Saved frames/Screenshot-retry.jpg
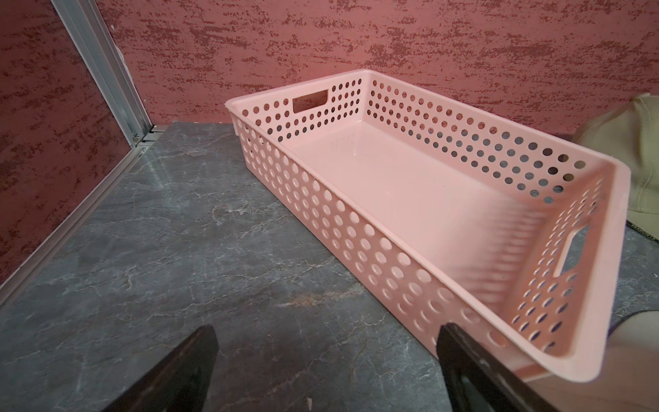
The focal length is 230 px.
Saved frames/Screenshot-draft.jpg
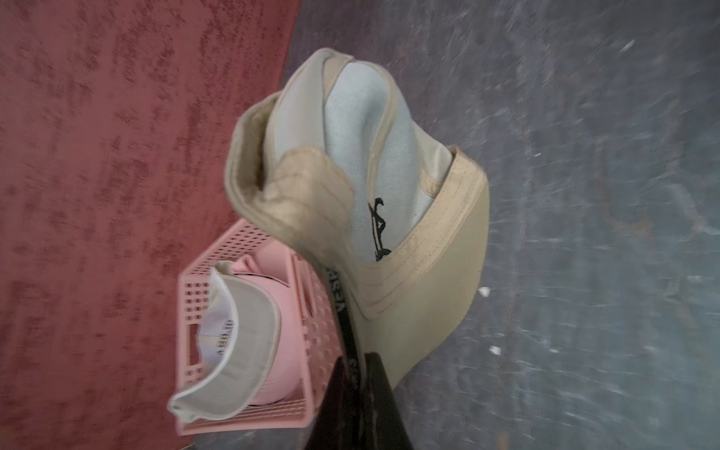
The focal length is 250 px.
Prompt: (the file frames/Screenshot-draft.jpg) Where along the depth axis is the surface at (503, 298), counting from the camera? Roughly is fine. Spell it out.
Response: Twenty-three centimetres.

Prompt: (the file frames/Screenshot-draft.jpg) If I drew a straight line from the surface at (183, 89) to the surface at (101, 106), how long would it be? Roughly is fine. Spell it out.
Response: Eleven centimetres.

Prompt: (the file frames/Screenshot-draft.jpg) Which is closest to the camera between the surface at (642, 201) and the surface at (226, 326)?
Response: The surface at (642, 201).

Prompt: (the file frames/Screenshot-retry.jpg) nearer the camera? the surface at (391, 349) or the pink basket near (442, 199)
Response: The surface at (391, 349).

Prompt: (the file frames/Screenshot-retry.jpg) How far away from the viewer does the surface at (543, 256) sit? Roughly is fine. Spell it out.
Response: Twenty-one centimetres.

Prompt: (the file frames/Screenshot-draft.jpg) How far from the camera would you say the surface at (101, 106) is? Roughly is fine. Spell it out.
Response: Thirty-seven centimetres.

